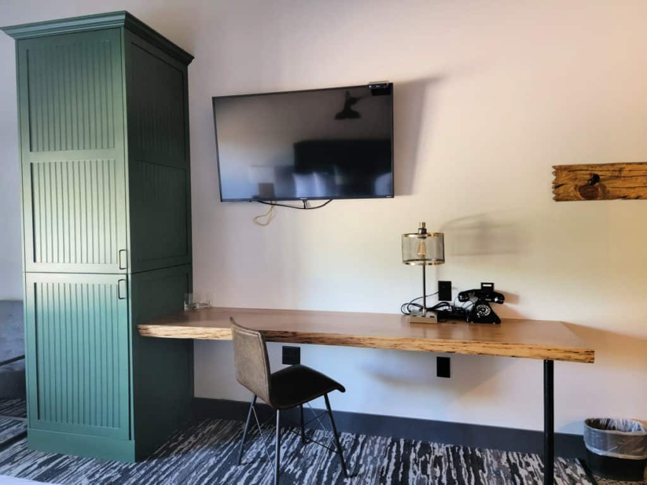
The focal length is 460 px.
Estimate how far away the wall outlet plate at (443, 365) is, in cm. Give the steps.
Opposite edges: (443, 356), (443, 378)
Physical size across the view ≈ 12.1 cm
Apparent size = 378 - 356 = 22 px
Distance from the camera = focal length · physical size / apparent size = 460 · 12.1 / 22 = 253.0 cm
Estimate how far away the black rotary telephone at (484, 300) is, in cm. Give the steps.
Opposite edges: (457, 298), (505, 298)
Physical size across the view ≈ 25.7 cm
Apparent size = 505 - 457 = 48 px
Distance from the camera = focal length · physical size / apparent size = 460 · 25.7 / 48 = 246.3 cm
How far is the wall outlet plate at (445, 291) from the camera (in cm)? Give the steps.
Opposite edges: (444, 280), (444, 301)
Physical size across the view ≈ 11.8 cm
Apparent size = 301 - 280 = 21 px
Distance from the camera = focal length · physical size / apparent size = 460 · 11.8 / 21 = 258.5 cm
